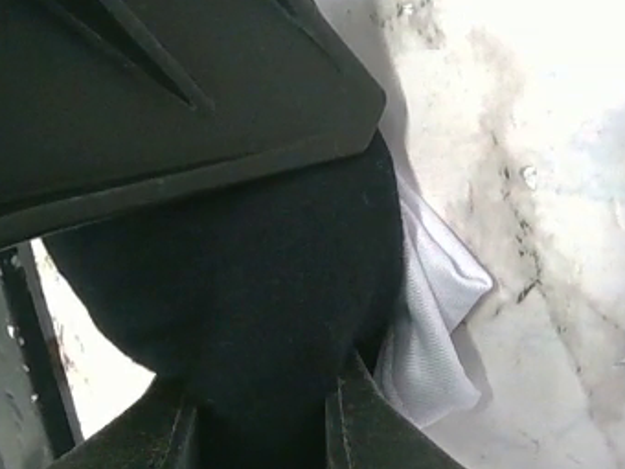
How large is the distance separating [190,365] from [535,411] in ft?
0.215

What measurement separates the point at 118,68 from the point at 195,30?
0.53 inches

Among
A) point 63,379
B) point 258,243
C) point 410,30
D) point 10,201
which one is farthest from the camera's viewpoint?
point 63,379

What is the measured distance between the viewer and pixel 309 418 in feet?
0.341

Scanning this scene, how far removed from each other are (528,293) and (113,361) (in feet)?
0.438

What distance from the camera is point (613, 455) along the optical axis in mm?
125

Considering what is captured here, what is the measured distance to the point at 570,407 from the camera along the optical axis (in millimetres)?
128

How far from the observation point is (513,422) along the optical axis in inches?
5.36

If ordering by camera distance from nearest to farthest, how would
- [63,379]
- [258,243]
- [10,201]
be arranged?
[10,201] → [258,243] → [63,379]

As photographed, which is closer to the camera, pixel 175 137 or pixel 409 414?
pixel 175 137

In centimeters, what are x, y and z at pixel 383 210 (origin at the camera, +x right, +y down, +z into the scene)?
(1.2, -0.4, 12.1)

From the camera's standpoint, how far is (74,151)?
0.281 ft

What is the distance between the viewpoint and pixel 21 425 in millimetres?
267

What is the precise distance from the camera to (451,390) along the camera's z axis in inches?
5.46

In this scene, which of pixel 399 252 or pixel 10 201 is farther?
pixel 399 252

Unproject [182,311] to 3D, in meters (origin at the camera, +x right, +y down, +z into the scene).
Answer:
(-0.019, 0.012, 0.108)

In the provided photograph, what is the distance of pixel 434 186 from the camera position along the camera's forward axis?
0.434 ft

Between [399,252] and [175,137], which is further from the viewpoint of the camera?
[399,252]

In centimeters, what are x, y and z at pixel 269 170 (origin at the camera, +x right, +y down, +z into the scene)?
(-0.6, -0.9, 10.6)

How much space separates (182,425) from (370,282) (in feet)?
0.124

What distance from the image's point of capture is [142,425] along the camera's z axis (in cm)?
9.5
